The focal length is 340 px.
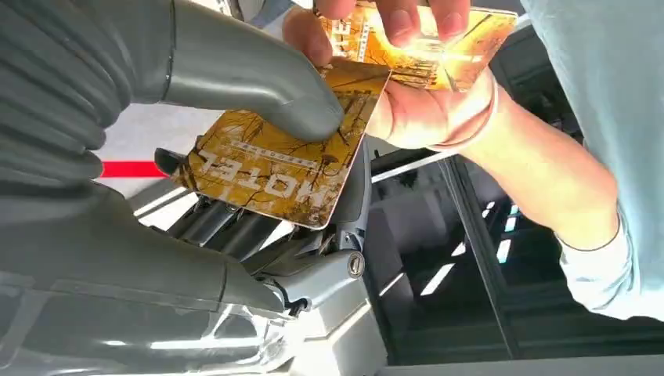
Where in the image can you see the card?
[275, 168]

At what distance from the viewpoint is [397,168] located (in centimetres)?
97.6
